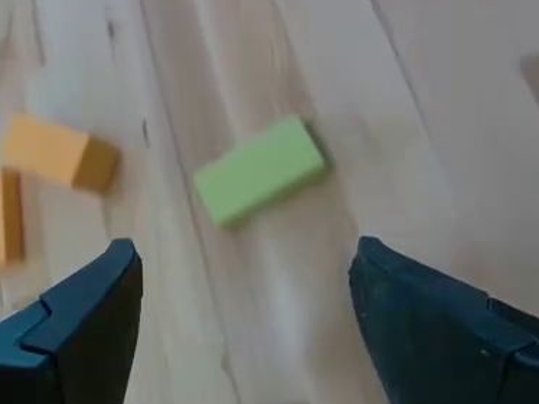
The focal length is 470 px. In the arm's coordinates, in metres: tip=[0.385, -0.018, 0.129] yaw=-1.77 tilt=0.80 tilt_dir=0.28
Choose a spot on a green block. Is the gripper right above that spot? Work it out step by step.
Green block: pixel (273, 163)
Spot straight below the gripper: (339, 304)
Error right in the image ≈ -0.021 m
Error up in the image ≈ 0.063 m
Image right, in the arm's axes = (cos(yaw), sin(yaw)) = (cos(-1.77), sin(-1.77)) = (-0.198, -0.980)
Image up, in the arm's axes = (-sin(yaw), cos(yaw)) = (0.980, -0.198)
Move = error right × image right + error up × image up = -0.021 × (-0.198, -0.980) + 0.063 × (0.980, -0.198) = (0.066, 0.008) m
New position = tip + move = (0.385, -0.018) + (0.066, 0.008) = (0.451, -0.010) m
Length of the move = √(0.066² + 0.008²) = 0.066 m
Lined up (within 0.02 m)? 0.066 ≥ 0.02, so no
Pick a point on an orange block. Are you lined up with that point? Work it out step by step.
Orange block: pixel (51, 150)
Spot straight below the gripper: (339, 304)
Error right in the image ≈ -0.140 m
Error up in the image ≈ 0.085 m
Image right, in the arm's axes = (cos(yaw), sin(yaw)) = (cos(-1.77), sin(-1.77)) = (-0.198, -0.980)
Image up, in the arm's axes = (-sin(yaw), cos(yaw)) = (0.980, -0.198)
Move = error right × image right + error up × image up = -0.140 × (-0.198, -0.980) + 0.085 × (0.980, -0.198) = (0.111, 0.120) m
New position = tip + move = (0.385, -0.018) + (0.111, 0.120) = (0.496, 0.102) m
Length of the move = √(0.111² + 0.120²) = 0.163 m
Lined up (within 0.02 m)? 0.163 ≥ 0.02, so no
